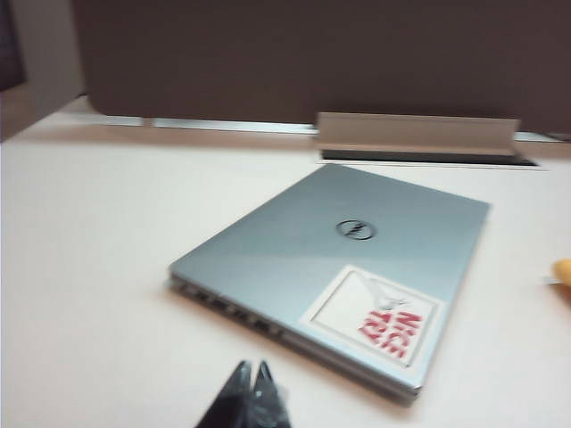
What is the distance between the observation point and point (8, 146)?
0.662m

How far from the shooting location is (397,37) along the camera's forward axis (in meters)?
0.711

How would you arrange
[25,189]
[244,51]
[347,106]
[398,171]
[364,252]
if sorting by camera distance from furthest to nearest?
[347,106], [244,51], [398,171], [25,189], [364,252]

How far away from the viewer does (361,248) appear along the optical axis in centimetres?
40.5

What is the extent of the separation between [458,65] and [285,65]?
12.38 inches

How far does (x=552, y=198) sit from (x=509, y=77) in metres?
0.284

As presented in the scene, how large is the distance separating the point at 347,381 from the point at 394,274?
0.386 feet

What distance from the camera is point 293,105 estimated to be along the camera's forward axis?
773 mm

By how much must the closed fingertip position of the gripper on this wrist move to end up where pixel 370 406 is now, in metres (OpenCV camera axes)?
(0.061, 0.090, 0.177)

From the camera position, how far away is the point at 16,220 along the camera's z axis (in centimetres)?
45.6

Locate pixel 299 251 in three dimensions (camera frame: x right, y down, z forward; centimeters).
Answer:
(0.6, 3.5, 39.5)

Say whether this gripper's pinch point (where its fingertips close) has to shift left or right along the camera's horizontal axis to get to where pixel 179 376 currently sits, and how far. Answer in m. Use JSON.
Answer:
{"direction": "left", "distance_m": 0.070}

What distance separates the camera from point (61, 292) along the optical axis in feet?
1.160

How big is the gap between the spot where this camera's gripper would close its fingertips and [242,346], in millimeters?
227

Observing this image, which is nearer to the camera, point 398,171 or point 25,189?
point 25,189

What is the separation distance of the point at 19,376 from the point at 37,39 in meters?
1.181

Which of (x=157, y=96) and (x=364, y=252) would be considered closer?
(x=364, y=252)

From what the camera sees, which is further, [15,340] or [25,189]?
[25,189]

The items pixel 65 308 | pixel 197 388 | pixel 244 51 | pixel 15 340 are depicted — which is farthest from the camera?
pixel 244 51

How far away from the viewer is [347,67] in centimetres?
73.6

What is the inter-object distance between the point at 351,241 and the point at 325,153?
0.337m

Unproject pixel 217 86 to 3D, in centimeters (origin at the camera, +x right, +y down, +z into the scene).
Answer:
(-14.0, -23.7, 75.0)

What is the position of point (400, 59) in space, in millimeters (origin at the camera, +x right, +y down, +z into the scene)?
(192, -280, 730)

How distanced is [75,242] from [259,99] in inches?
17.72

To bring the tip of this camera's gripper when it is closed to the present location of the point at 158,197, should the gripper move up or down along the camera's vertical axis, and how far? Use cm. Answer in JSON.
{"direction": "up", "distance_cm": 6.1}

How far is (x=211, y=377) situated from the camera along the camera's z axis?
0.284 meters

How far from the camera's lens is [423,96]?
0.770 metres
